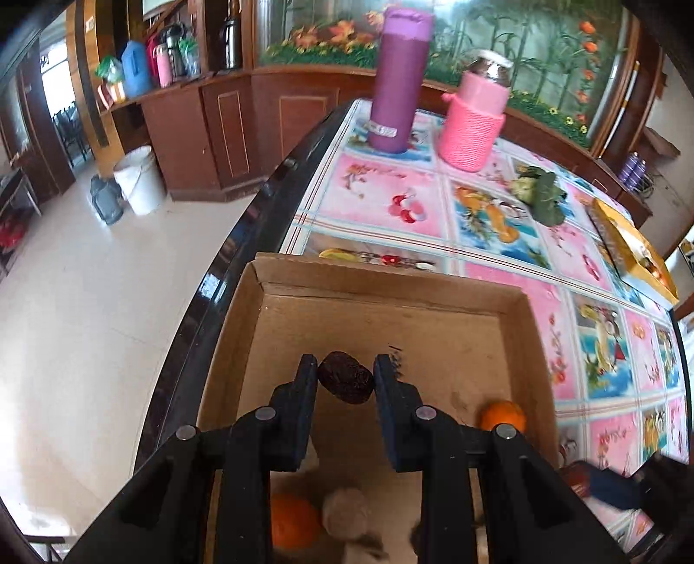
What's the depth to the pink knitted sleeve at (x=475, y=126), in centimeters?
27.0 cm
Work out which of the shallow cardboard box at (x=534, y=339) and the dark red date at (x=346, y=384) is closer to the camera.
the dark red date
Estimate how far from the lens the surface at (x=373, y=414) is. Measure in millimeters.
150 mm
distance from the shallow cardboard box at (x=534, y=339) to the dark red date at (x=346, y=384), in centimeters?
13.9 cm
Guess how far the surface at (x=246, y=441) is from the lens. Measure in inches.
2.6 in
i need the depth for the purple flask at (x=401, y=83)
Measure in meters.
0.252 m
